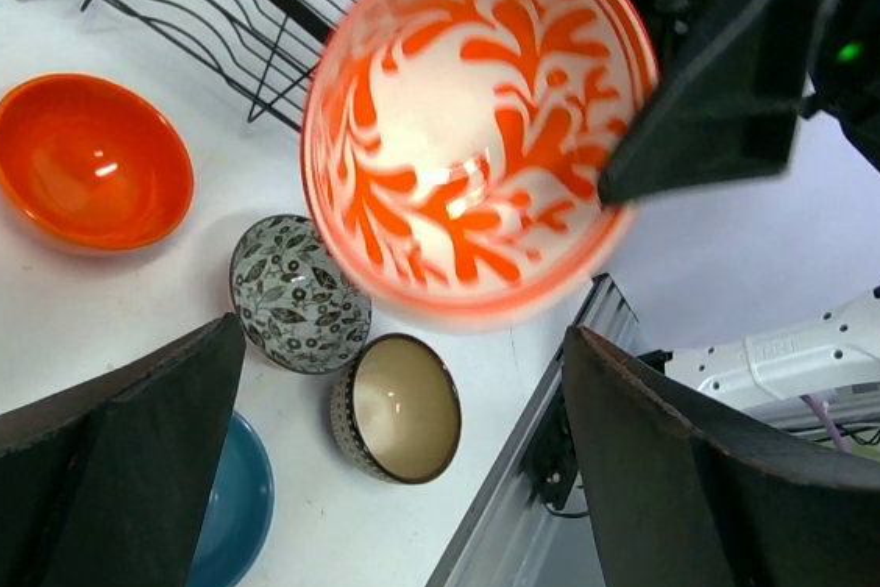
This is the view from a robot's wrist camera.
**Question:** To reach the blue bowl at <242, 500> in this image, which way should the orange-and-white patterned bowl at <481, 83> go vertically?
A) down
B) up
**Answer:** A)

**Question:** Left or right: which way does the blue bowl at <242, 500> travel to reach the brown bowl at <393, 403> in this shot?
A) left
B) right
**Answer:** B)

**Question:** In this wrist-camera image, is the orange-and-white patterned bowl at <481, 83> farther from the camera than the brown bowl at <393, 403> or closer to it?
A) closer
B) farther
**Answer:** A)

**Question:** If the robot picked up the blue bowl at <242, 500>, which horizontal direction would it need to carry it to reach the orange-and-white patterned bowl at <481, 83>?
A) left
B) right
**Answer:** B)

**Question:** Which vertical direction in the frame gets the orange-and-white patterned bowl at <481, 83> over to the brown bowl at <393, 403>?
A) up
B) down
**Answer:** B)

